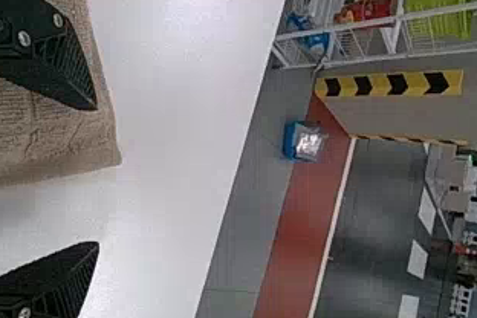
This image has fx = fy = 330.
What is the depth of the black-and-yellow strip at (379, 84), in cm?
179.8
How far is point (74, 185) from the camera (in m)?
0.21
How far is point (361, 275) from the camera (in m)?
3.53
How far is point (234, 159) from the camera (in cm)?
33.2
